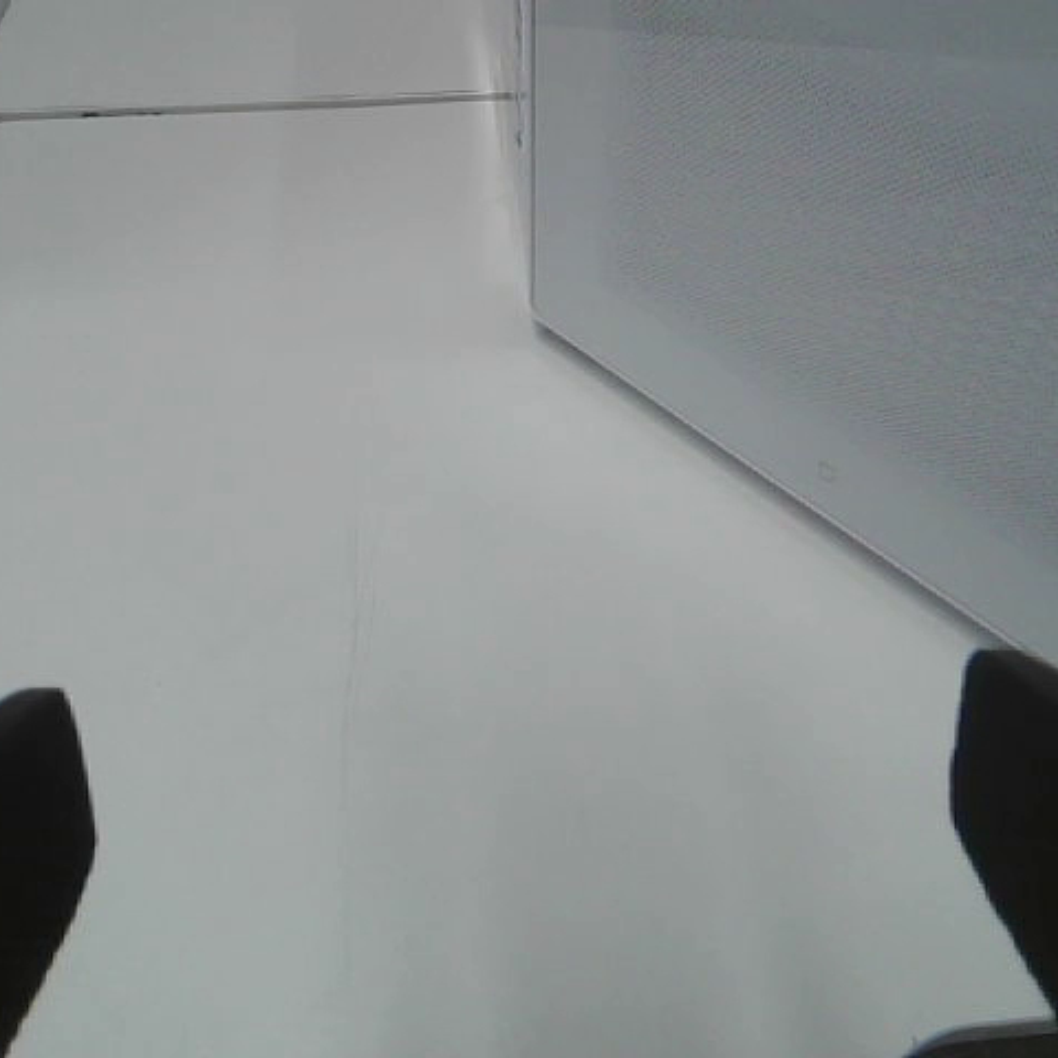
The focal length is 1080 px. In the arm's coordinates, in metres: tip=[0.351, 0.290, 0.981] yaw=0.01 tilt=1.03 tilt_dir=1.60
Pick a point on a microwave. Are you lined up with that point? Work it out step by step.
Microwave: pixel (907, 243)
Going straight down, the gripper lands: below the picture
Offset right in the picture ≈ 0.121 m
Offset up in the picture ≈ 0.229 m
Picture right, in the arm's axes = (cos(yaw), sin(yaw)) = (cos(0.01), sin(0.01)) = (1.000, 0.010)
Picture up, in the arm's axes = (-sin(yaw), cos(yaw)) = (-0.010, 1.000)
Move = offset right × picture right + offset up × picture up = 0.121 × (1.000, 0.010) + 0.229 × (-0.010, 1.000) = (0.119, 0.230) m
Goal = tip + move = (0.351, 0.290) + (0.119, 0.230) = (0.470, 0.520) m
Distance to move = √(0.119² + 0.230²) = 0.259 m
Lined up (within 0.02 m)? 0.259 ≥ 0.02, so no
